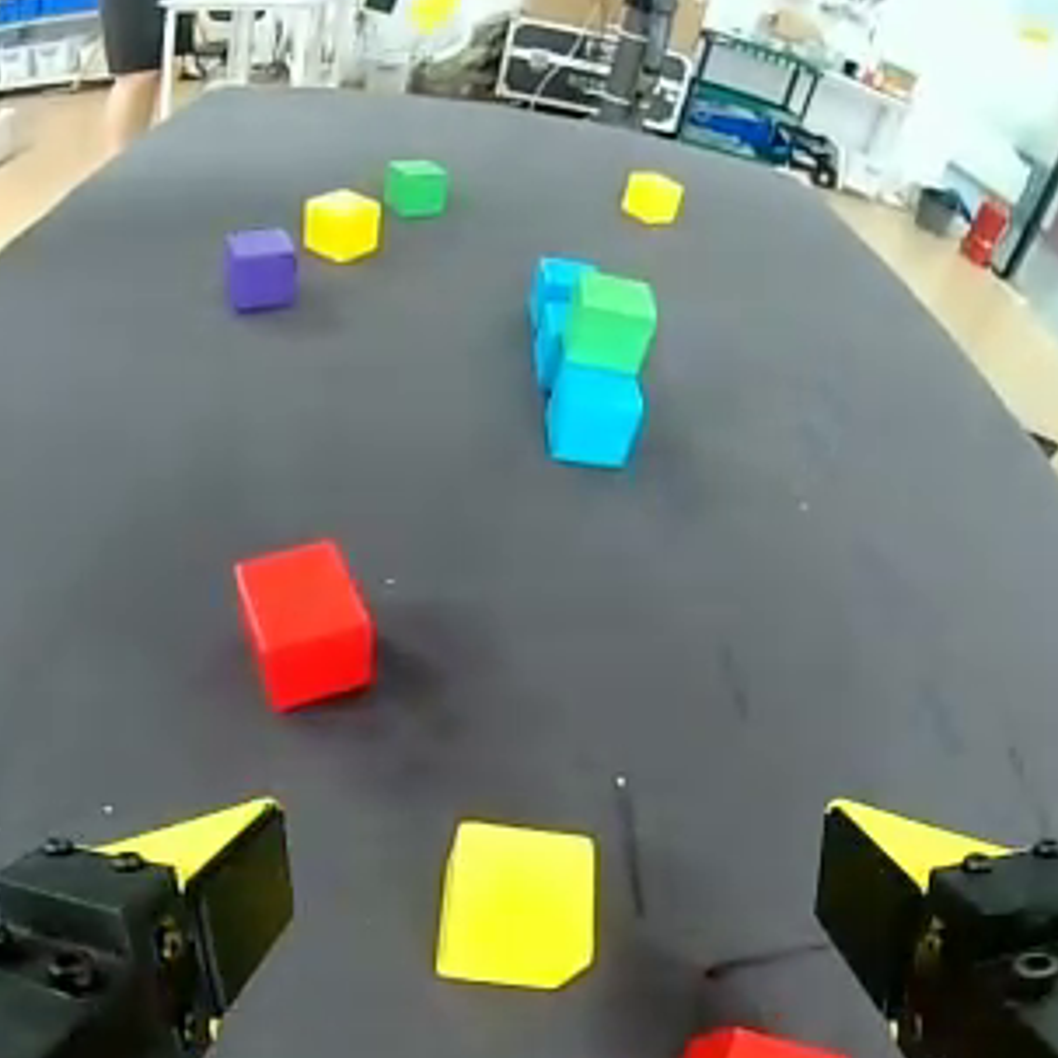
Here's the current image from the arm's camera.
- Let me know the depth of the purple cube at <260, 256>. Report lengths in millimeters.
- about 300 mm
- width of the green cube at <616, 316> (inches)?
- about 1.2 in
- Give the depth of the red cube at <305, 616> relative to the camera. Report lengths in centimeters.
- about 17.6 cm
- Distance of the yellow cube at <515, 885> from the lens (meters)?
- about 0.142 m
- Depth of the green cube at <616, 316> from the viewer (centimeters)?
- about 26.6 cm
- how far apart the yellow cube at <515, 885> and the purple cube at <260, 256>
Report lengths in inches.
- about 11.6 in
